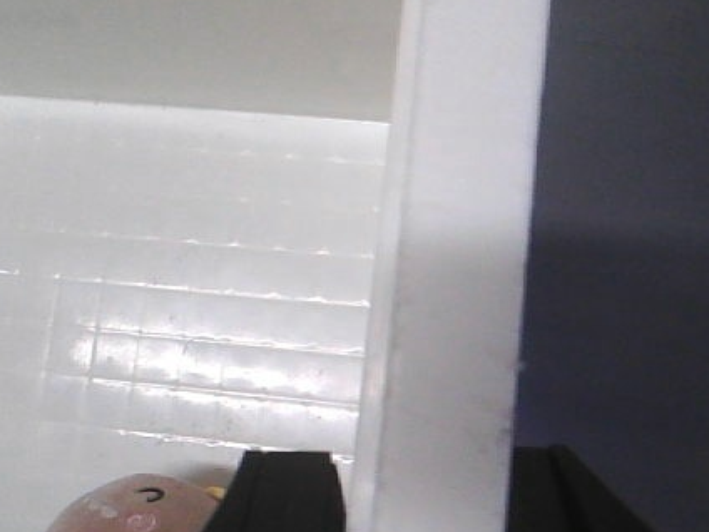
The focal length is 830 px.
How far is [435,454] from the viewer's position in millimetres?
88

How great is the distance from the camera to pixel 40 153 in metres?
0.358

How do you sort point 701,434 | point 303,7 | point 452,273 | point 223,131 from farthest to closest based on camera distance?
point 701,434
point 223,131
point 303,7
point 452,273

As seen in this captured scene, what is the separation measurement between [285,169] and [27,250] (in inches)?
4.35

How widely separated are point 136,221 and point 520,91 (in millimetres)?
266

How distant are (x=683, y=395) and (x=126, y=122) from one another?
85.3 cm

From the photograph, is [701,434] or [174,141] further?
[701,434]

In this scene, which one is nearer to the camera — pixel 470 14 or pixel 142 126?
pixel 470 14

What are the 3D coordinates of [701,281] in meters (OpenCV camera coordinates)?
(0.434, 0.020, 1.017)

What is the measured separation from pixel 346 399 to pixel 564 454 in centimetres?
22.1

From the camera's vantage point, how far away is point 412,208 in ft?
0.308

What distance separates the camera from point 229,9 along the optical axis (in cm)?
25.8

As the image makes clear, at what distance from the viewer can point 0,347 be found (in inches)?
13.57

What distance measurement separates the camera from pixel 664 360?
1007mm

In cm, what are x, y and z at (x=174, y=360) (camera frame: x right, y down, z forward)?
(-7.0, 3.7, 32.5)

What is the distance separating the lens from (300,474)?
104mm

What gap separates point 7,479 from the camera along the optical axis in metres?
0.335

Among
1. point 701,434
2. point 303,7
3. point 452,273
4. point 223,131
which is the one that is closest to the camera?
point 452,273

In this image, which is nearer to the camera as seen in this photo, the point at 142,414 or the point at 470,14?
the point at 470,14

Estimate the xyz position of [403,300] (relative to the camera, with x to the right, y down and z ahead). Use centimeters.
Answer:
(0.6, 0.4, 9.3)

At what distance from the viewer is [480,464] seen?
8.8 cm

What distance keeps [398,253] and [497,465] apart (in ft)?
0.085
